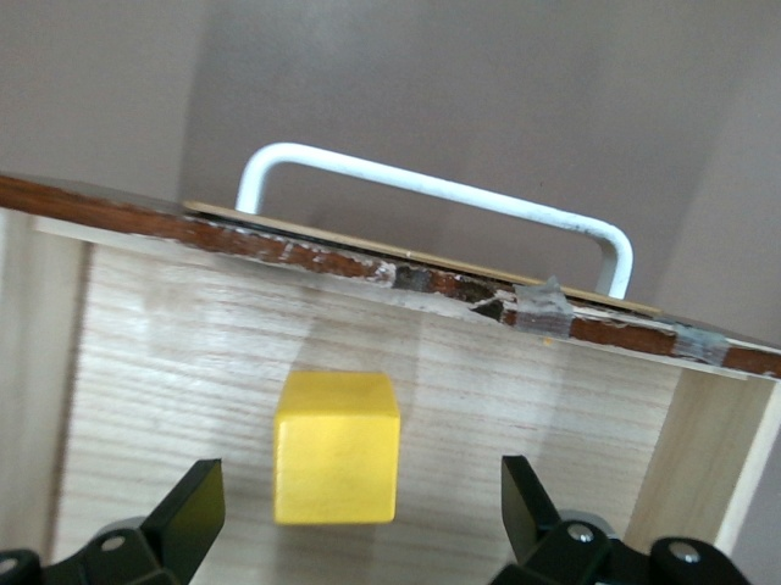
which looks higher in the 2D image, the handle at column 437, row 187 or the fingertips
The handle at column 437, row 187
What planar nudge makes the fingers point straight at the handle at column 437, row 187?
Right by 1.1 in and up by 3.9 in
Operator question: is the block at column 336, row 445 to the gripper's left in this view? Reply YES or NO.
YES
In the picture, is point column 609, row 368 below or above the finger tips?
Above
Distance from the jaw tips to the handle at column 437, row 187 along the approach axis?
1.4 in
